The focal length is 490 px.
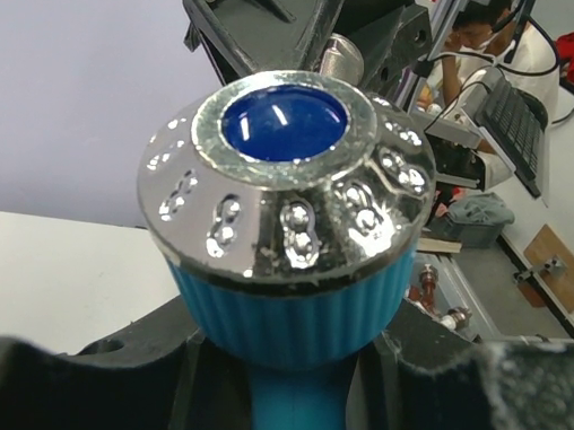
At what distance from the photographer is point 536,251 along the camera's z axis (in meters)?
2.650

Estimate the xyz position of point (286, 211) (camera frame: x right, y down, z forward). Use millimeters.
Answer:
(0, 0, 62)

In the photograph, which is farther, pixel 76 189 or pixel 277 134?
pixel 76 189

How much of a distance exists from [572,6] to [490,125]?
2.690 metres

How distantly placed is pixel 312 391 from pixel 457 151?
1.557m

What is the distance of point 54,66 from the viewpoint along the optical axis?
72.7cm

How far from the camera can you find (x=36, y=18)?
2.251 ft

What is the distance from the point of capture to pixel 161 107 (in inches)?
31.05

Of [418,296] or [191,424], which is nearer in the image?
[191,424]

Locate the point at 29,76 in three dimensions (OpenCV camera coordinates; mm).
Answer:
(-374, -203, 731)

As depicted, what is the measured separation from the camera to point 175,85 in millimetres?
769

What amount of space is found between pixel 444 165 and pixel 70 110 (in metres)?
1.117

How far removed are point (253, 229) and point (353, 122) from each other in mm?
21

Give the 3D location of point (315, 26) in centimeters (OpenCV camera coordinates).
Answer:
(0.9, -5.9, 15.1)

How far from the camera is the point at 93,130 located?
794mm

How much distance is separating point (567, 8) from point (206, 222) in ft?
11.011

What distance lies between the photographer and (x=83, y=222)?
0.832 meters

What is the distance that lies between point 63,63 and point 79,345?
0.401 metres

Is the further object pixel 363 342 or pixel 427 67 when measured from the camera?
pixel 427 67

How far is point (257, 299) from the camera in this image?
0.063 metres

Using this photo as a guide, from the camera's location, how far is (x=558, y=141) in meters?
2.599

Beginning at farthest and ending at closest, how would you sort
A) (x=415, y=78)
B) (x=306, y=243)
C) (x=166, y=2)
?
(x=415, y=78)
(x=166, y=2)
(x=306, y=243)

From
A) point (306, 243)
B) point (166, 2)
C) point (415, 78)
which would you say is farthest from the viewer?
point (415, 78)
